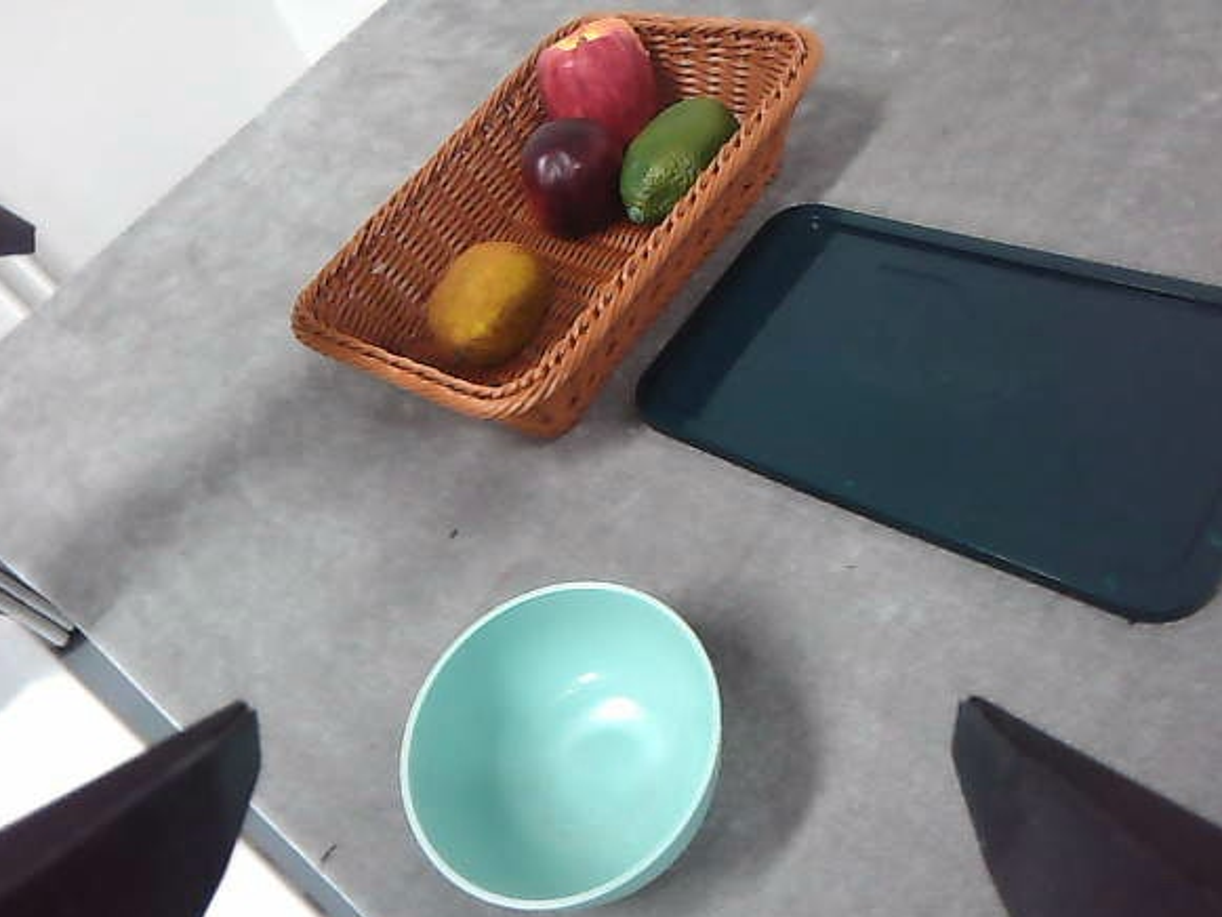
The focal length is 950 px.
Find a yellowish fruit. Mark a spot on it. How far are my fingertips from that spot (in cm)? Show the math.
Where the fingertips would meet: pixel (613, 730), depth ~ 12.3 cm
Yellowish fruit: pixel (489, 303), depth ~ 48.9 cm
Forward = object depth - fingertip depth = 48.9 - 12.3 = 36.6 cm
Right of the fingertips ~ -6.1 cm
Down from the fingertips ~ -13.2 cm
Total distance = sqrt(forward**2 + right**2 + down**2) = sqrt(36.6**2 + (-6.1)**2 + (-13.2)**2) = 39.4 cm
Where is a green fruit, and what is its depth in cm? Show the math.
Location: (676, 156)
Opposite edges: (625, 204), (718, 101)
Apparent span = sqrt((718 - 625)**2 + (204 - 101)**2) = 139 px
Actual span ~ 7.4 cm
Depth = focal length * actual span / apparent span = 950 * 7.4 / 139 = 50.6 cm
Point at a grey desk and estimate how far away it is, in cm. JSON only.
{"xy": [253, 484], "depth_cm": 54.4}
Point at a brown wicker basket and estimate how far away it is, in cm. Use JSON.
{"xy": [737, 158], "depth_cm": 47.6}
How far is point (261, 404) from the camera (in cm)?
58.2
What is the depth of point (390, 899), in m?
0.38
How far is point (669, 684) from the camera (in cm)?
36.7
